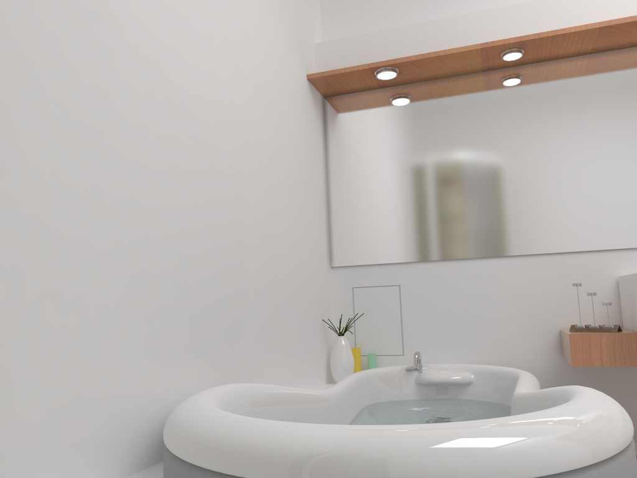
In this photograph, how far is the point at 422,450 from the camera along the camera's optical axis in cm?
81

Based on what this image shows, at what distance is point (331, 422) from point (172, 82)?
114 cm

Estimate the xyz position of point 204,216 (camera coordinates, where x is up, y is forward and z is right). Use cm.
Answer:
(6, 162, -34)

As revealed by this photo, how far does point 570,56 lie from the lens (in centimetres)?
250

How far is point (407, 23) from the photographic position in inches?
110

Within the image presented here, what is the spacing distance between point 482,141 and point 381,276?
797 millimetres

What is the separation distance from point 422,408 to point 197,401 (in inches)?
48.3

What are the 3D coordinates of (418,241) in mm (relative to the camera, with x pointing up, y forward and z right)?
(-10, 2645, 479)

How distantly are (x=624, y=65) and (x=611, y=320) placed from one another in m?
1.12

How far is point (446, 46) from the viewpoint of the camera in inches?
101

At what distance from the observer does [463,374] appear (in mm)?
2361

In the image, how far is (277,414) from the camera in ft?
5.19

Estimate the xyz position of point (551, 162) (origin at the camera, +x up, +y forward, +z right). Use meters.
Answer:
(0.34, 2.49, 1.05)

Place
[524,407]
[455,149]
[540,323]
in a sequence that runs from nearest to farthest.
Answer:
[524,407] → [540,323] → [455,149]

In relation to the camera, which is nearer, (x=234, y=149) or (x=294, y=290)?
(x=234, y=149)

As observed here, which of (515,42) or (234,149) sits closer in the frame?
(234,149)

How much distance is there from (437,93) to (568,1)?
671 millimetres

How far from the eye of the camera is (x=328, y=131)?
2.85 metres

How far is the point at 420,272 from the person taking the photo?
263 centimetres

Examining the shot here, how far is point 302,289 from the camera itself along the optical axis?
235cm

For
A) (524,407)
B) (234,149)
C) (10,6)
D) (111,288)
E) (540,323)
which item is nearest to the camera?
(10,6)

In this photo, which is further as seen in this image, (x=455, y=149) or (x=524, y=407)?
(x=455, y=149)

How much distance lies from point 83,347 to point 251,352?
0.79 meters
